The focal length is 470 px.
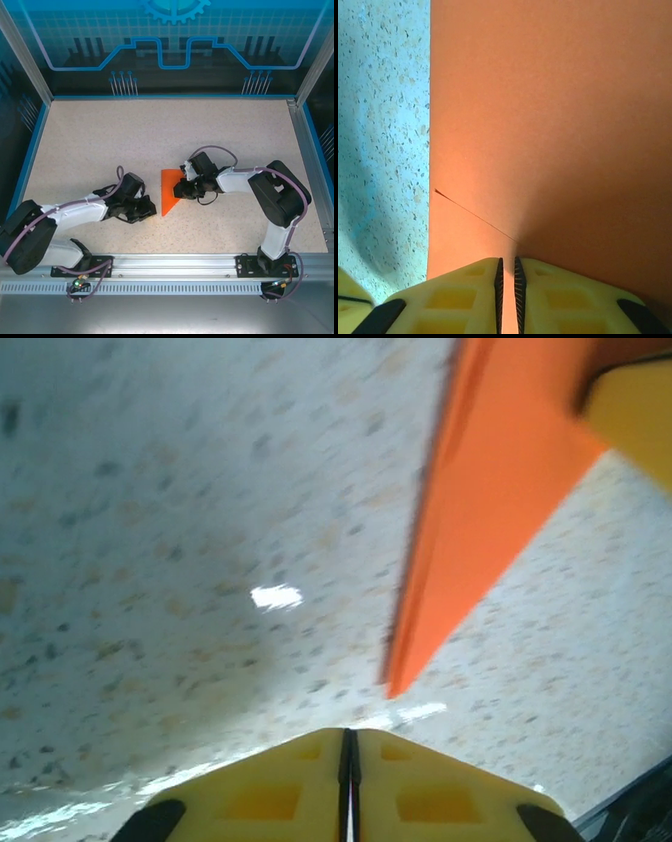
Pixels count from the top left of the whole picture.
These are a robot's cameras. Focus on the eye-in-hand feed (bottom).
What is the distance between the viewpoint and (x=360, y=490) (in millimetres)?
95

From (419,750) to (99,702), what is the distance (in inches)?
2.17

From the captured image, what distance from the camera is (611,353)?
121 mm

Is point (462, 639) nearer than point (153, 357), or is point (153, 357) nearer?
point (153, 357)

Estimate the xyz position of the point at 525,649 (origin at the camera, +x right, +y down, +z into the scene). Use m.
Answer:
(0.065, 0.020, 0.162)

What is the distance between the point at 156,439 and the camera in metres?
0.070

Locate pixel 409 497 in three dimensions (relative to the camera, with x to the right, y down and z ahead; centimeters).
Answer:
(1.6, -2.0, 10.4)

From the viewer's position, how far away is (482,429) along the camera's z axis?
107 millimetres

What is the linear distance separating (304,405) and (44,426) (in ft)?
0.131

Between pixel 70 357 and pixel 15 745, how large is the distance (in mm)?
60

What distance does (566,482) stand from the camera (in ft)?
0.442

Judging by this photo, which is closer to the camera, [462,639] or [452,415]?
[452,415]

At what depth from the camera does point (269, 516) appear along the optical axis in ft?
0.283

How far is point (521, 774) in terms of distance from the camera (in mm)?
204

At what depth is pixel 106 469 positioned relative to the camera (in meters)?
0.068

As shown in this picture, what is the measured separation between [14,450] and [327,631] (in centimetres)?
6.6

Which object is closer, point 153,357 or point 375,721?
point 153,357
